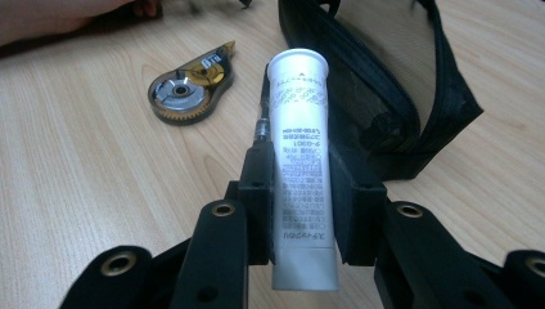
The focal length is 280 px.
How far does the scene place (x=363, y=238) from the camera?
0.077m

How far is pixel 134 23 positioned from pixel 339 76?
0.237 meters

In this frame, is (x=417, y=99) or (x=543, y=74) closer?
(x=417, y=99)

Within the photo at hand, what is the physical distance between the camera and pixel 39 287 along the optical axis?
140 millimetres

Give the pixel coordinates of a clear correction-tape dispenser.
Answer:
(188,84)

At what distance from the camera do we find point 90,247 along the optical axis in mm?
153

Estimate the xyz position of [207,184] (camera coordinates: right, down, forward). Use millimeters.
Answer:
(-41, 20, 180)

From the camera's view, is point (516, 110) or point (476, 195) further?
point (516, 110)

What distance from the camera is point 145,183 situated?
7.00 inches

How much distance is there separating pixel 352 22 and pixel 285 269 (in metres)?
0.273

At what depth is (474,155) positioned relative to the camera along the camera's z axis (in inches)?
8.06

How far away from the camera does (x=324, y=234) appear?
8.6 centimetres

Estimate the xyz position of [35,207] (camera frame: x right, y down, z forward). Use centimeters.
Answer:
(-14.1, 3.2, 16.5)

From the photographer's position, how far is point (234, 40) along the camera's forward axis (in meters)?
0.276

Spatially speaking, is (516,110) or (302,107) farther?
(516,110)

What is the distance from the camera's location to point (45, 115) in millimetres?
207

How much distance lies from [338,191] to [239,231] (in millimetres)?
36

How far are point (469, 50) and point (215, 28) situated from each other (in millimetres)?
264
